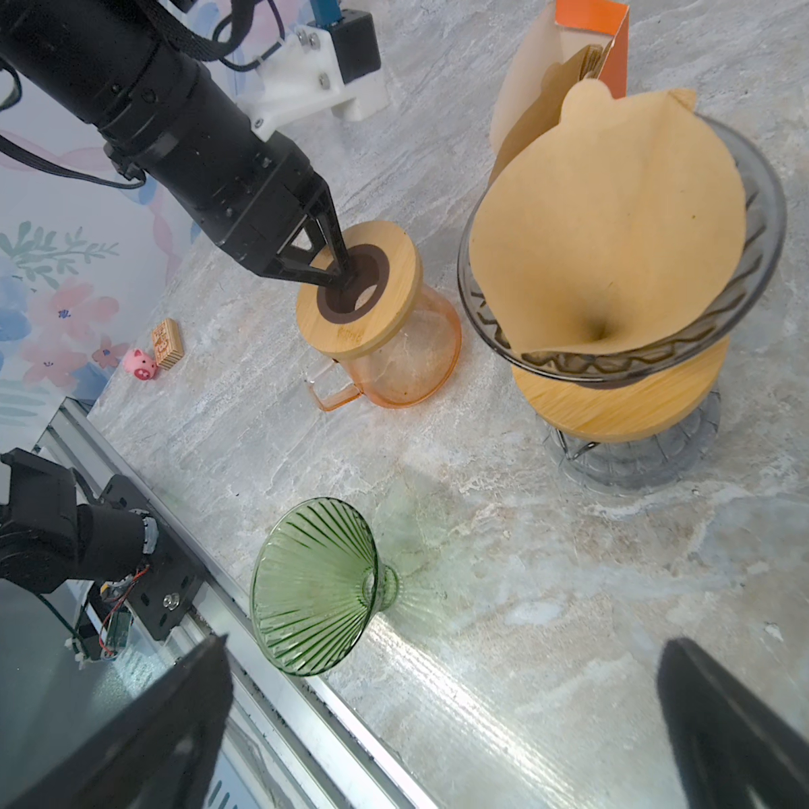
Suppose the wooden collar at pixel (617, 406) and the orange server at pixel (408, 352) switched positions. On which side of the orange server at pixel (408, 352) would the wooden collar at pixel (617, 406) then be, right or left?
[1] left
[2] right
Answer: [1] left
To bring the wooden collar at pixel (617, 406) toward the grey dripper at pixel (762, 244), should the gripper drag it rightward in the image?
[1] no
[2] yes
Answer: [2] yes
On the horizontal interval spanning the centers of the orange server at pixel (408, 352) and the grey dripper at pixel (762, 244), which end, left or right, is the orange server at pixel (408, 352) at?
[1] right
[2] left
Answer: [2] left
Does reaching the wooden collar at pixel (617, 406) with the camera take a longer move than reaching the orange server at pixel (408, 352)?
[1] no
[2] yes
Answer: [1] no
